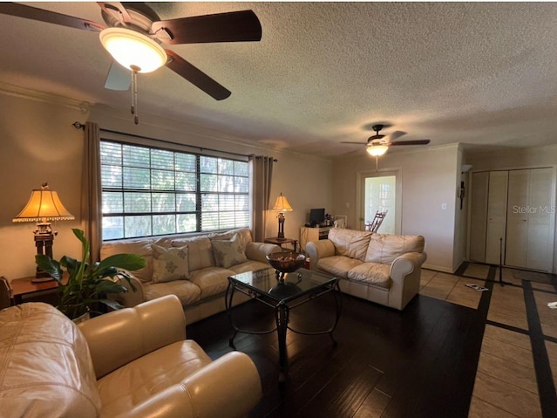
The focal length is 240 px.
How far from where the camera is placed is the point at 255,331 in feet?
8.06

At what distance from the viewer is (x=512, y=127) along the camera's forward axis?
3339mm

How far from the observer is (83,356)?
1.03 metres

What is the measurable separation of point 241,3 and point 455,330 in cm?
338

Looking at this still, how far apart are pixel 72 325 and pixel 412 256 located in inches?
127

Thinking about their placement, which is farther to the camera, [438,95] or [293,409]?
[438,95]

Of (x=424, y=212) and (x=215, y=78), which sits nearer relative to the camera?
(x=215, y=78)

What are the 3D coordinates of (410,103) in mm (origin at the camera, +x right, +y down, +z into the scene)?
(1411, -1122, 2550)

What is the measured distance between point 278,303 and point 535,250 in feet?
18.3

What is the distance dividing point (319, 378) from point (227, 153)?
3310mm

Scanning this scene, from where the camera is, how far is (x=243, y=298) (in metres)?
3.04

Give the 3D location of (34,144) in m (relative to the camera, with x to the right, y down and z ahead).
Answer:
(-2.44, -0.64, 2.40)

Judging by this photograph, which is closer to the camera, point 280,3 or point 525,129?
point 280,3

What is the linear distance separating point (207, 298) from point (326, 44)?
2.62 metres

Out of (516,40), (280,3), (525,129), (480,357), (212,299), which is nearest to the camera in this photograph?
(280,3)

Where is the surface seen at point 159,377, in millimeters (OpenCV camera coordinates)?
(-617, 876, 1250)

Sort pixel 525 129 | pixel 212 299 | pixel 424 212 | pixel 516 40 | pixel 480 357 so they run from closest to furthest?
pixel 516 40 < pixel 480 357 < pixel 212 299 < pixel 525 129 < pixel 424 212

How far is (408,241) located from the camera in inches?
126

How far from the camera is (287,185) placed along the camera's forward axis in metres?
5.04

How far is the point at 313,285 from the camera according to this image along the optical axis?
224 centimetres

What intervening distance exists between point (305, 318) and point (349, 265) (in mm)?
1022

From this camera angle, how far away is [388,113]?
2841 mm

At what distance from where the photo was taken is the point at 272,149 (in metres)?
4.72
